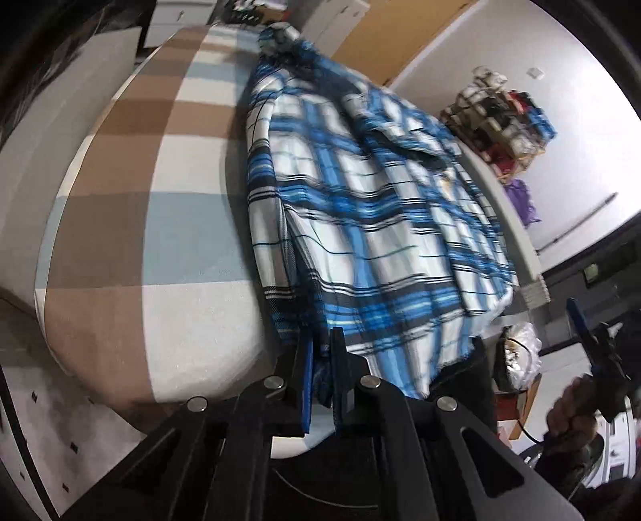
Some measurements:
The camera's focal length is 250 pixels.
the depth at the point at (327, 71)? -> 0.235 m.
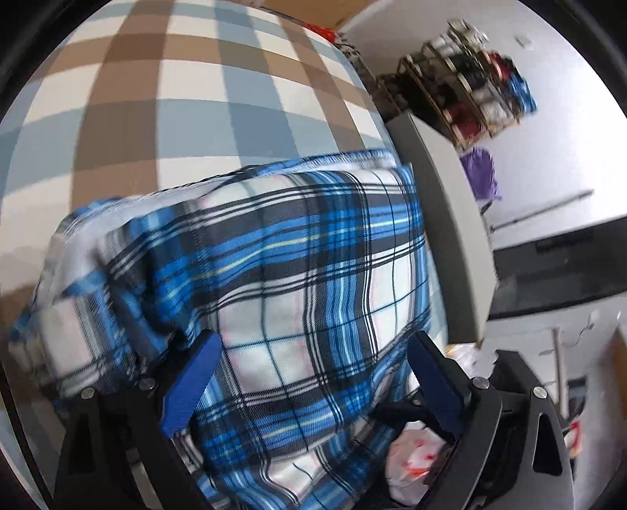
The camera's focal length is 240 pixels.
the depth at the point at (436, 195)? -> 0.409 m.
